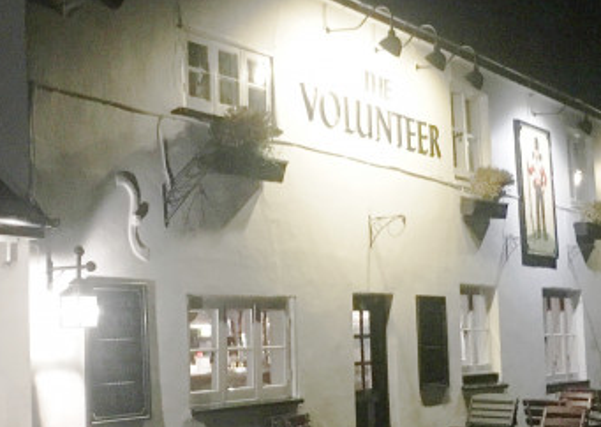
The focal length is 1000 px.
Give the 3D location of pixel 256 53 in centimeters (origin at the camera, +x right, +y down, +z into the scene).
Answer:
(-46, -161, 1042)

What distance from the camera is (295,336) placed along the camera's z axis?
10.4 meters

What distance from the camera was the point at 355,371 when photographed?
11477mm

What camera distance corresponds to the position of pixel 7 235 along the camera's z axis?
6.90m

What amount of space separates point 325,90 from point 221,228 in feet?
8.44

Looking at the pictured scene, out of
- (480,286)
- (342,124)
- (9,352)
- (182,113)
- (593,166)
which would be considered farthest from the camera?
(593,166)

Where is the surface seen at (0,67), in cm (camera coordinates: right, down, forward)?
(-230, -111, 772)

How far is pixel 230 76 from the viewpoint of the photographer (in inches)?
396

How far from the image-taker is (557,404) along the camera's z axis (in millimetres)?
13003

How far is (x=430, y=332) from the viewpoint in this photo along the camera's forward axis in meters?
12.8

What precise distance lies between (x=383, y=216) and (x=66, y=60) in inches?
198

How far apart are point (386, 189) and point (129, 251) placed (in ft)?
15.0

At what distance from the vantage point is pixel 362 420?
11.9m

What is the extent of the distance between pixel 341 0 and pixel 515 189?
496 cm

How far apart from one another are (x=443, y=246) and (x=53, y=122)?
6.76 metres

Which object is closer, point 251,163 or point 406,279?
point 251,163

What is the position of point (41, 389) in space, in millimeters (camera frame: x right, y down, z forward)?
(-1942, 1310, 7339)

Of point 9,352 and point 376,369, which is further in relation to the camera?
point 376,369

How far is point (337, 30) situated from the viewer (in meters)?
11.6

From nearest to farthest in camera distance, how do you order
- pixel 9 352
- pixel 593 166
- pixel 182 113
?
pixel 9 352
pixel 182 113
pixel 593 166

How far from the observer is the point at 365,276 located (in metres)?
11.6

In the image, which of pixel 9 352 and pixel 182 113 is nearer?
pixel 9 352

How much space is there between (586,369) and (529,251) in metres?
2.91
